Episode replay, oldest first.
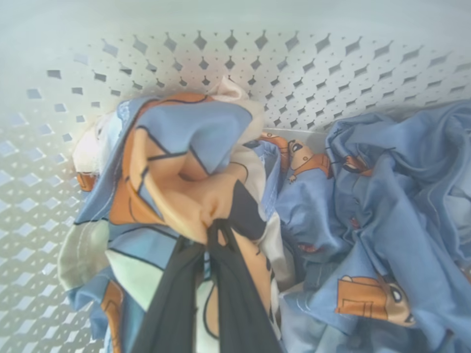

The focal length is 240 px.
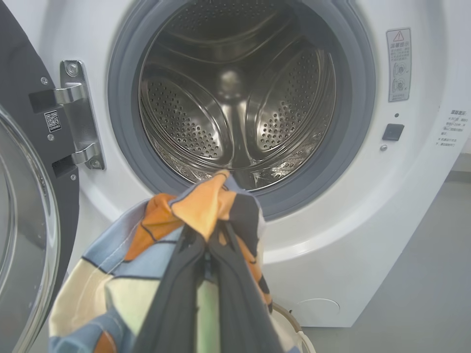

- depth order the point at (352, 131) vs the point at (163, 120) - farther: the point at (163, 120)
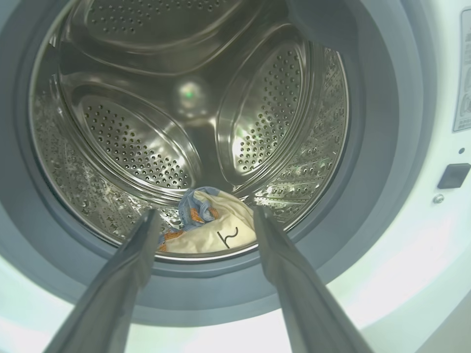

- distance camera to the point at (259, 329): 10.8 inches
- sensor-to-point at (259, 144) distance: 21.5 inches
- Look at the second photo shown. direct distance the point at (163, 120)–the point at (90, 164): 14.2 inches
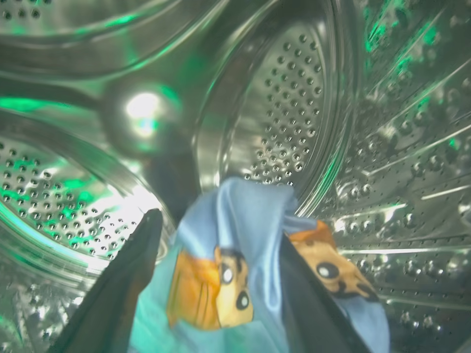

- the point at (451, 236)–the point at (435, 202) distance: 1.1 inches
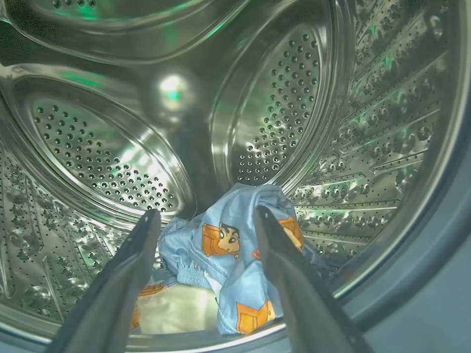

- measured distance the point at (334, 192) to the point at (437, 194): 8.5 inches
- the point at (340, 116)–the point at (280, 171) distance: 5.0 inches
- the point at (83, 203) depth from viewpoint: 14.3 inches
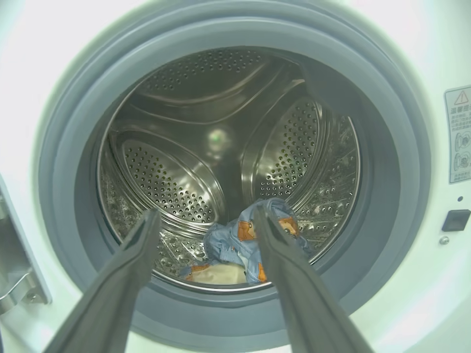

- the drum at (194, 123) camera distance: 18.9 inches
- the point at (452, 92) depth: 7.3 inches
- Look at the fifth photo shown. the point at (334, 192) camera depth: 14.1 inches
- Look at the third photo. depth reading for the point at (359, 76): 7.3 inches
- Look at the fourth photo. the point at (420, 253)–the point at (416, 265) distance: 0.4 inches
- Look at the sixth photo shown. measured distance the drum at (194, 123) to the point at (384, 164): 13.6 inches
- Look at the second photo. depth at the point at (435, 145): 12.7 inches
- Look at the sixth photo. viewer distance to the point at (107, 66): 5.8 inches
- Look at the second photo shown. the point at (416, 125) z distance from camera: 12.6 inches
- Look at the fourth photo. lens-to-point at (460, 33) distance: 7.2 inches
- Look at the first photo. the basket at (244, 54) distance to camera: 3.9 inches
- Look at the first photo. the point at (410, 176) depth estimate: 5.0 inches
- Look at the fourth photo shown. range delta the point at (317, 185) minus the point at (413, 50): 4.7 inches
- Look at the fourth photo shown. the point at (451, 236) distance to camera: 7.7 inches
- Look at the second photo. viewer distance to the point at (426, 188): 14.1 inches
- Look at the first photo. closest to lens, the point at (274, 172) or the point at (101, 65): the point at (101, 65)
